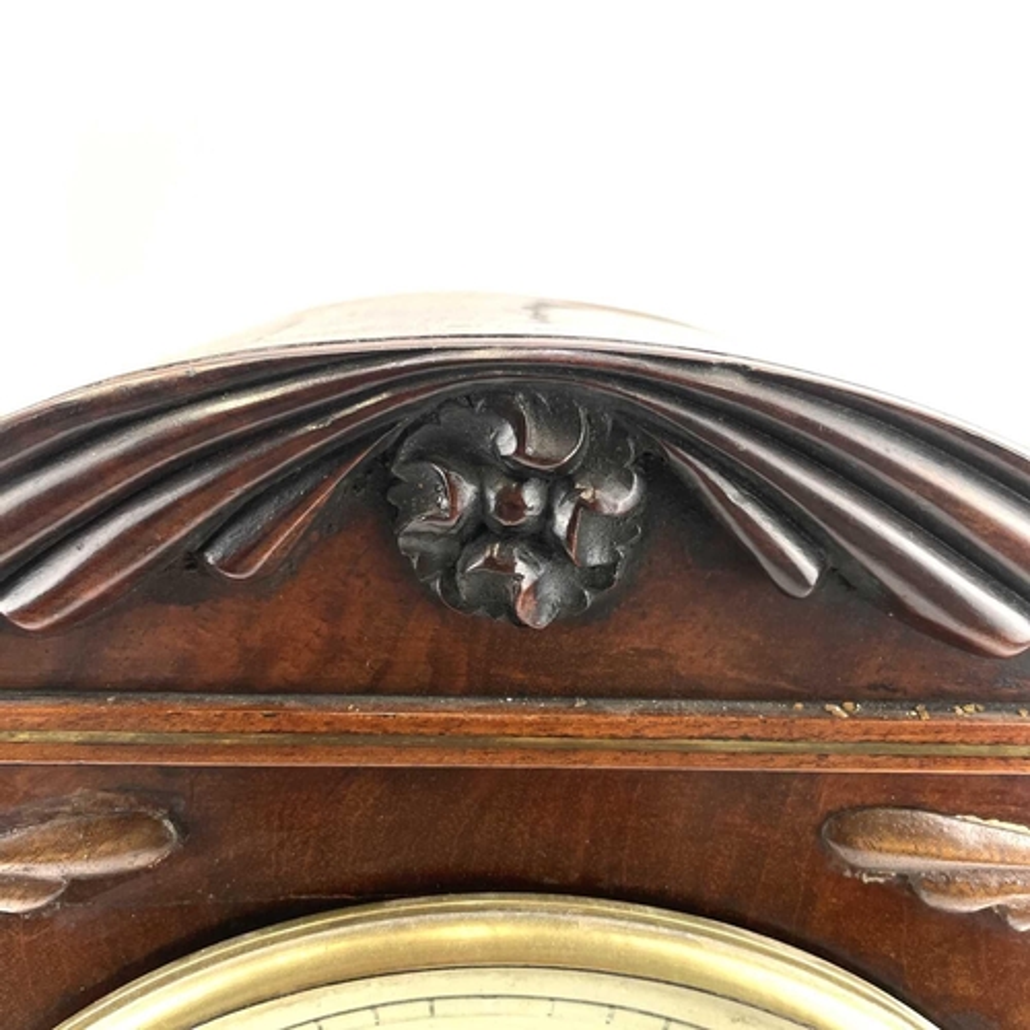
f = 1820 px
The camera sees the carved wooden rosette at pixel x=518, y=505 at a depth of 360mm.
The true width of the carved wooden rosette at pixel x=518, y=505 is 50mm.
